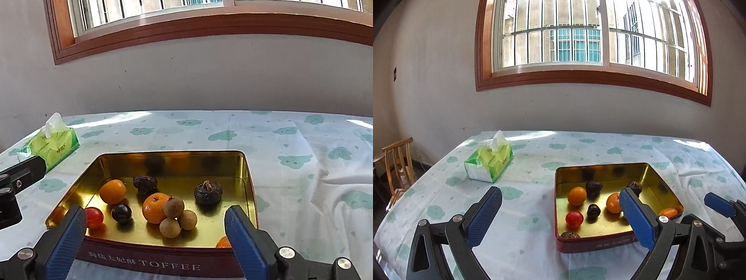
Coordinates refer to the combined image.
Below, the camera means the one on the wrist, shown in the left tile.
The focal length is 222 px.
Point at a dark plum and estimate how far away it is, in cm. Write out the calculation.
Position in the image: (121, 213)
Endpoints: (114, 206), (129, 221)
Size in pixels = sqrt((129 - 114)**2 + (221 - 206)**2) = 21 px
Physical size ~ 2.8 cm
Distance from the camera = focal length * physical size / size in pixels = 222 * 2.8 / 21 = 29.6 cm
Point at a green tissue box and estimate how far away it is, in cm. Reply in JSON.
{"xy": [52, 146], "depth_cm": 45.5}
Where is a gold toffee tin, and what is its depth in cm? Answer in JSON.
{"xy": [142, 261], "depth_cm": 19.9}
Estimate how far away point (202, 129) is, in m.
0.52
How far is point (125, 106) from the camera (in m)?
0.86
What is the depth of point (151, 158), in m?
0.35
